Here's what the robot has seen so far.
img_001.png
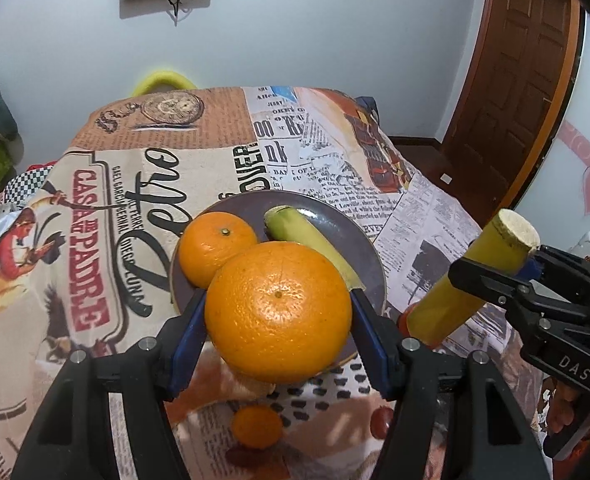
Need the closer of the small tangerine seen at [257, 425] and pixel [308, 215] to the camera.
The small tangerine seen at [257, 425].
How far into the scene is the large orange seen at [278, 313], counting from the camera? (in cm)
8.5 centimetres.
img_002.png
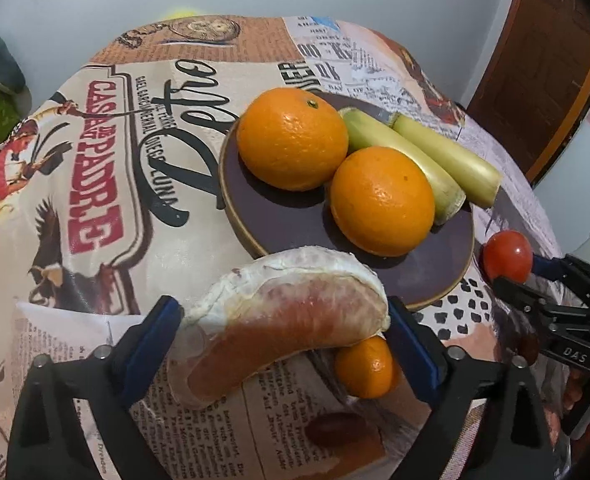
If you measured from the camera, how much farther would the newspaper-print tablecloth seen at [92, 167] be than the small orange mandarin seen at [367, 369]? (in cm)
5.0 centimetres.
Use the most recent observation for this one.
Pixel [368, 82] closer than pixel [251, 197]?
No.
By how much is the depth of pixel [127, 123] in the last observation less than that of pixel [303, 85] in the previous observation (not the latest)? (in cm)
102.8 centimetres.
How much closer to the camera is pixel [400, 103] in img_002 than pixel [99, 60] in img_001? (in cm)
40.8 centimetres.
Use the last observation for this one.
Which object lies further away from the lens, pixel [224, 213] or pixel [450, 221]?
Pixel [450, 221].
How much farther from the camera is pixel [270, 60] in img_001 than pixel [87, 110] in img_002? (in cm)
86.0 centimetres.
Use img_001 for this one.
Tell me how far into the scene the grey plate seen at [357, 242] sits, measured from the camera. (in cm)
26.0 centimetres.
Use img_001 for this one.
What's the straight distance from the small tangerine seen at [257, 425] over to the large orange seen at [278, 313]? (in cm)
10.7 centimetres.
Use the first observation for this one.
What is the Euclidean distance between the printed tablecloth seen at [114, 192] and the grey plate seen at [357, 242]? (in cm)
31.3 centimetres.
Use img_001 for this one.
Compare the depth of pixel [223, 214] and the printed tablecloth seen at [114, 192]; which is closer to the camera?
Pixel [223, 214].
